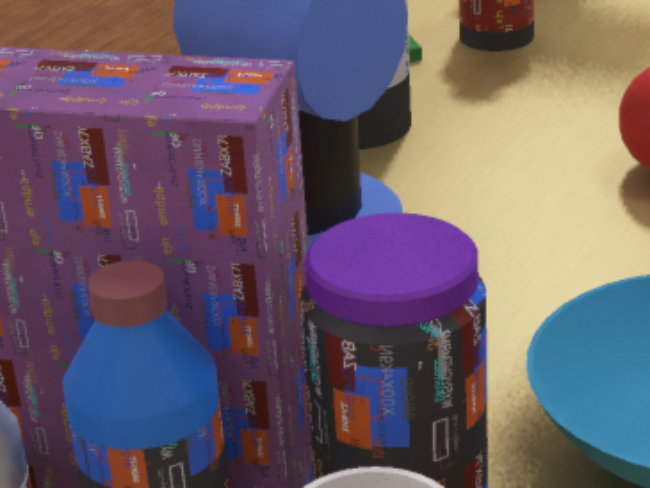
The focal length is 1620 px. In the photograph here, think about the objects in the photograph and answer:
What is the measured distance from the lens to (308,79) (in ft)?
2.74

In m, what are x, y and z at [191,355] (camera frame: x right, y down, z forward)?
(-0.054, 0.045, 0.657)

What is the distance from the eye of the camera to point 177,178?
2.150ft

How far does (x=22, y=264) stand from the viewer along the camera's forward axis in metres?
0.69

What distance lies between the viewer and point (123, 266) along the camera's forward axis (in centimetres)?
65.6

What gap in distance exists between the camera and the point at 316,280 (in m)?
0.64

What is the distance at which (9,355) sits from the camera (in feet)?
2.37

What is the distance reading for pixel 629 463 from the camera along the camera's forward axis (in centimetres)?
69.6

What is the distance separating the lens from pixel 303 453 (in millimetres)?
746

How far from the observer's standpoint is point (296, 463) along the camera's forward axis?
734 mm
